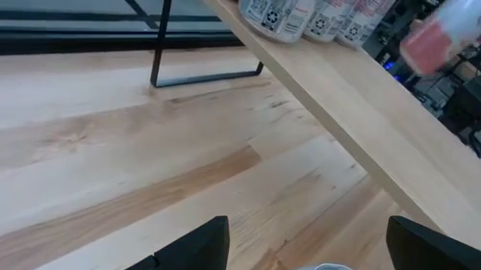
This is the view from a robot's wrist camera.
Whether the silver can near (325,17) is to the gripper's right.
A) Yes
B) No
A
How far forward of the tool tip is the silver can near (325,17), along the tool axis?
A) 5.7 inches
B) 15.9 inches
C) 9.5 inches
C
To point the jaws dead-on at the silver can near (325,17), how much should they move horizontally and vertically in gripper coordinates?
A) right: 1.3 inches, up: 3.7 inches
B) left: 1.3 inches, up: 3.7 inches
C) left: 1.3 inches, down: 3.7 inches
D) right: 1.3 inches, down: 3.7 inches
A
